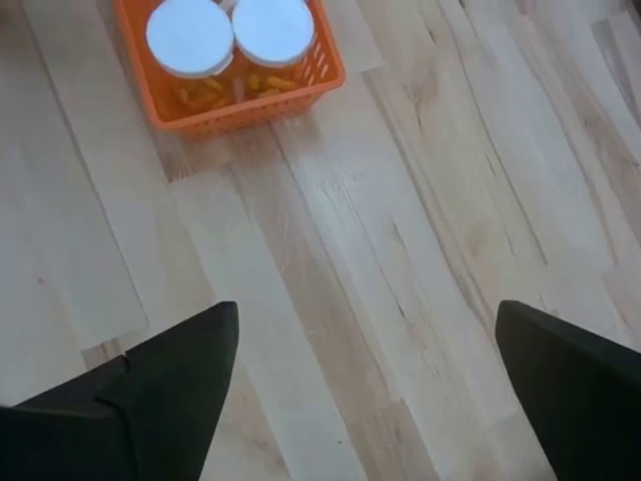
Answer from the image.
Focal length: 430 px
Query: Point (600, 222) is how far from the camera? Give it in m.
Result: 0.326 metres
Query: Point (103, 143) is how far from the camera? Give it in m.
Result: 0.286 metres
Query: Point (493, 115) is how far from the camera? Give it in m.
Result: 0.326 metres
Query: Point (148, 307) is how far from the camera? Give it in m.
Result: 0.277 metres
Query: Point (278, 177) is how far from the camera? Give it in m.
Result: 0.299 metres
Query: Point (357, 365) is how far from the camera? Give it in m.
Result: 0.289 metres
